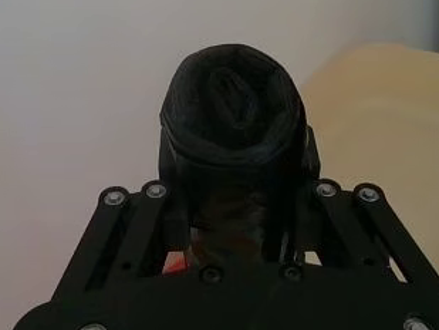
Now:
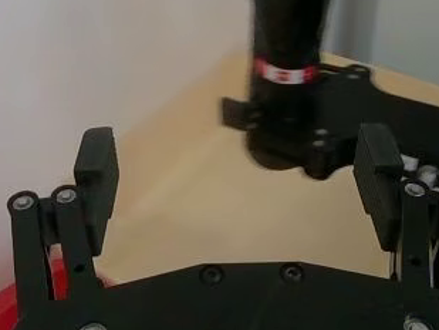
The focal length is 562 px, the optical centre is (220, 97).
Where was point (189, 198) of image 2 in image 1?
hidden
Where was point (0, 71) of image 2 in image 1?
[134, 91]
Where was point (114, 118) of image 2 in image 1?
hidden
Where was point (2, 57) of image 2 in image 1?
[135, 79]
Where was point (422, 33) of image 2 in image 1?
out of view
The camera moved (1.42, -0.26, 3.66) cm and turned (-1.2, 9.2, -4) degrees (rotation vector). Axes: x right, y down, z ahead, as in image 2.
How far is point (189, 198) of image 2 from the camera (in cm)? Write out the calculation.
In image 1: hidden, so can't triangulate
Estimated depth: about 56.5 cm
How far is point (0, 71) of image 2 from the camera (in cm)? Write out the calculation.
In image 1: (134, 91)
Lens distortion: small
Without the rotation = (134, 91) rotated by (1.2, -9.2, 4) degrees = (40, 69)
Disparity in x = 40 - 0 = 40 px
Pixels from centre = 40 - 220 = -180 px
Depth = (focal length * move right - pixels from centre * move ahead) / disparity = (562 * 1.42 - (-180) * 3.66) / 40 = (798.04 - (-658.8)) / 40 = 1456.84 / 40 = 36.4 cm
